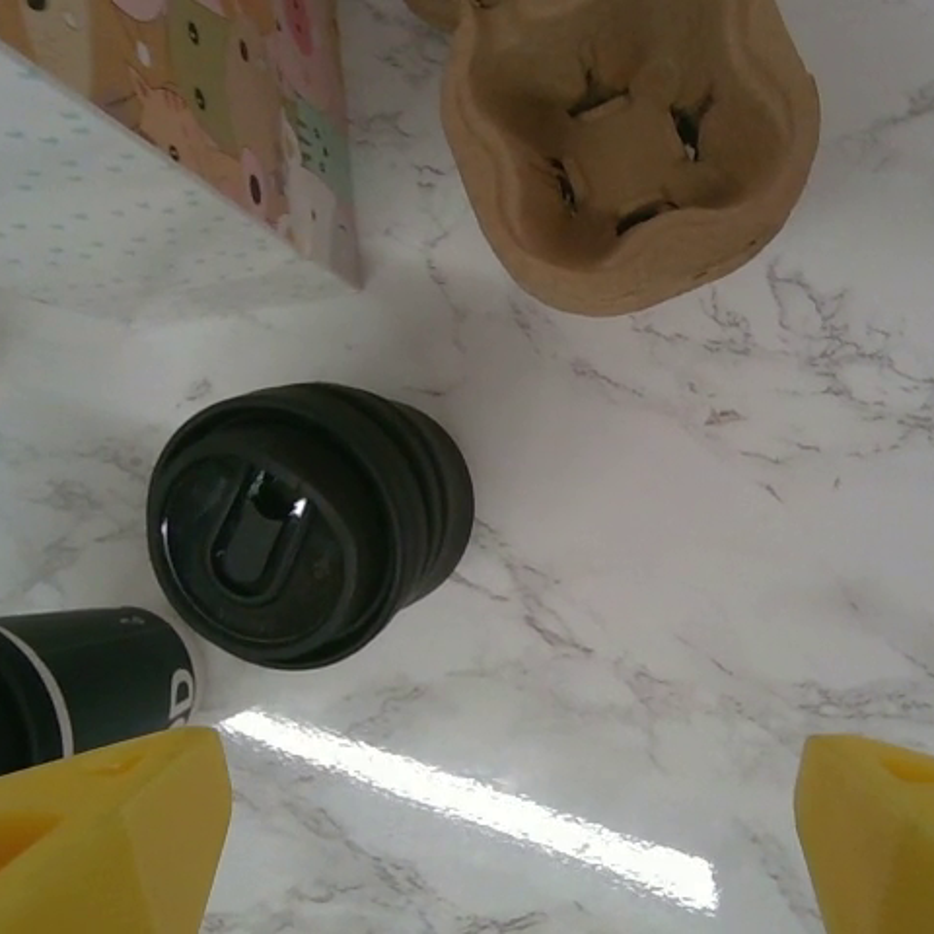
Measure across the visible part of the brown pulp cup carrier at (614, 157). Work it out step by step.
Physical span ≈ 10.8 cm
Edges: (456, 157), (814, 157)
Span in the image = 814 - 456 = 358 px
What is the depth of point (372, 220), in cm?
32.4
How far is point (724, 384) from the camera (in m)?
0.30
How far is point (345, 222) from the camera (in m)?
0.31
